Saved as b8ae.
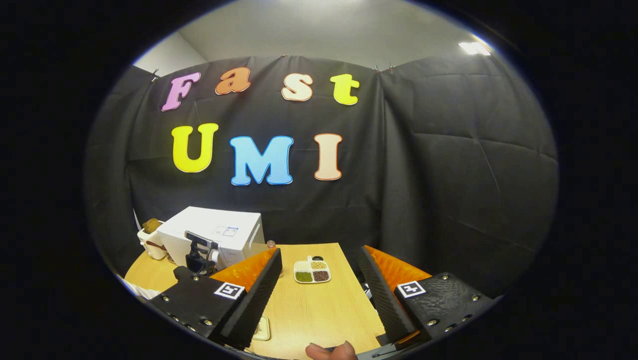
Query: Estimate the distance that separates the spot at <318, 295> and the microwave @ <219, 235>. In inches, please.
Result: 16.7 inches
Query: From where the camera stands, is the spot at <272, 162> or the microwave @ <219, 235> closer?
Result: the microwave @ <219, 235>
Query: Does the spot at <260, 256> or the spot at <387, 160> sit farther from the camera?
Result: the spot at <387, 160>
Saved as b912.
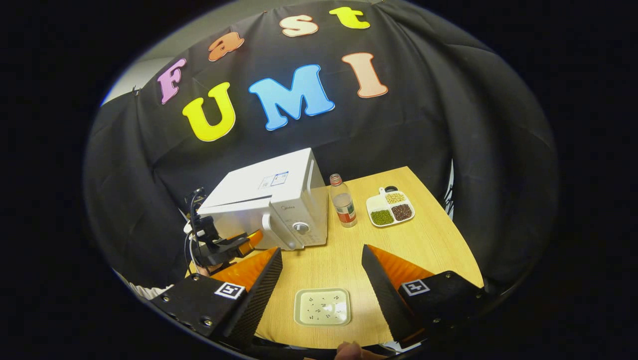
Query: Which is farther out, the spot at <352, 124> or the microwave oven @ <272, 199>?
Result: the spot at <352, 124>
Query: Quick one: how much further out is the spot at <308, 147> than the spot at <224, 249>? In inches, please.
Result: 17.3 inches
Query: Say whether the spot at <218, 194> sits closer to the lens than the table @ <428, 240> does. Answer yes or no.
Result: no
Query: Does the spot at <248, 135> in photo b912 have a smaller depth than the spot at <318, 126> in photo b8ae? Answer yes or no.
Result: yes
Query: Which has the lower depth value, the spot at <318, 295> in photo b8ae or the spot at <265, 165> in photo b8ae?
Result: the spot at <318, 295> in photo b8ae
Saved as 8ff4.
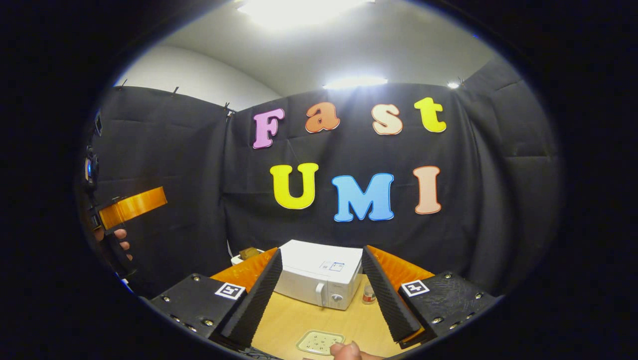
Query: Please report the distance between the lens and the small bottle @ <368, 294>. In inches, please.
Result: 17.8 inches
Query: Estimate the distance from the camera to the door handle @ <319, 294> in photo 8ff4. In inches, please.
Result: 17.0 inches
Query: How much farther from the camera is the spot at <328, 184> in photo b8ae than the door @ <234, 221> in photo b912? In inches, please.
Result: 18.5 inches
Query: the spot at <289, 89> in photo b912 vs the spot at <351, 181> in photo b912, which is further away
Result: the spot at <351, 181> in photo b912
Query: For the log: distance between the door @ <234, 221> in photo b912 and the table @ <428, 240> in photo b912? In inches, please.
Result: 22.6 inches
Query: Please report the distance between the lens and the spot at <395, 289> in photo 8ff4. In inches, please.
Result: 2.7 inches
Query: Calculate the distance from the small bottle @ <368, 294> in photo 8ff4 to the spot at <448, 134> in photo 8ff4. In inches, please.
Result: 40.7 inches
